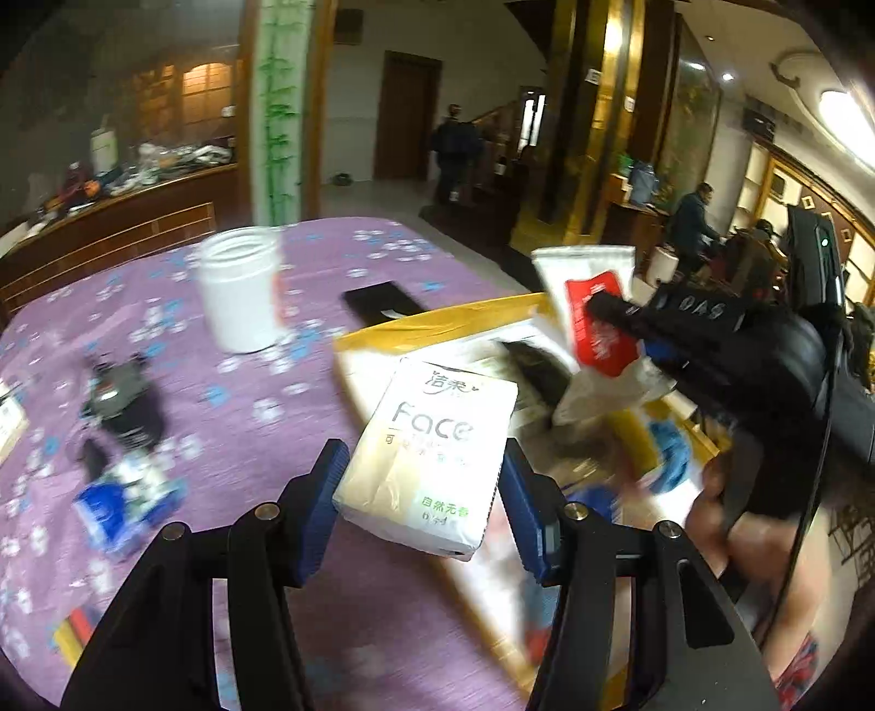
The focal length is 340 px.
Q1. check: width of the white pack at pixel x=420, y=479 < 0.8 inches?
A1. No

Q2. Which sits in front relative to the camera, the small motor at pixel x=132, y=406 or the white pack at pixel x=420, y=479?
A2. The white pack

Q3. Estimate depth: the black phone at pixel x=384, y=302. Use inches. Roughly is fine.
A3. About 15 inches

